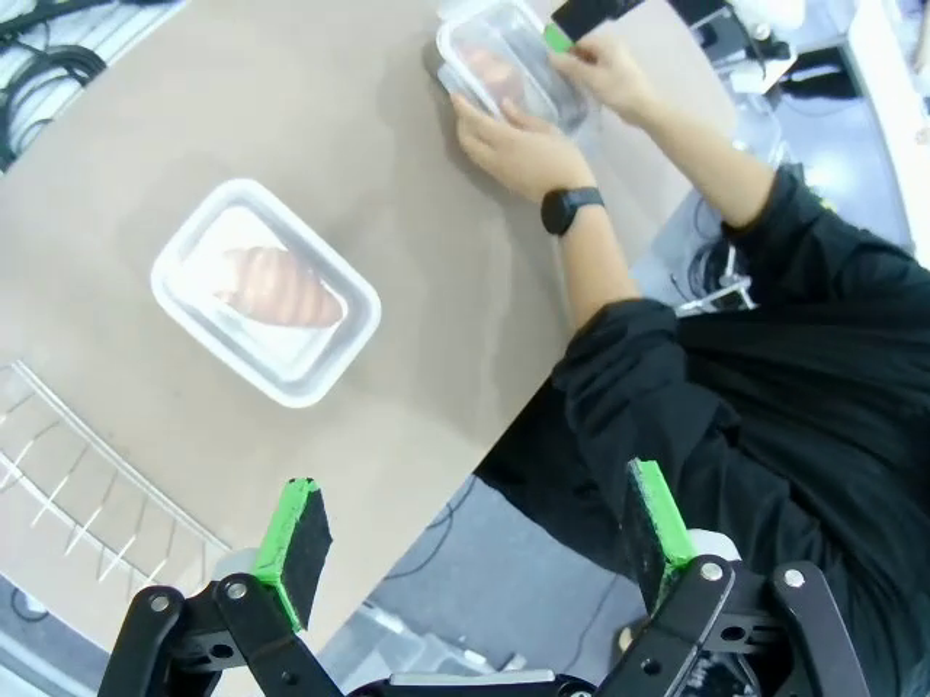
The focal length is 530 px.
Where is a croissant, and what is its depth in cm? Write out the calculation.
Pixel: (269, 289)
Edges: (273, 324), (291, 254)
Size in pixels = sqrt((291 - 273)^2 + (324 - 254)^2) = 72 px
Actual size ≈ 6.6 cm
Distance from the camera = focal length * actual size / size in pixels = 530 * 6.6 / 72 = 48.6 cm
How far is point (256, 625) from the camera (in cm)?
8.1
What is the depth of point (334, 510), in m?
0.538
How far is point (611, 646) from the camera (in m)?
2.055
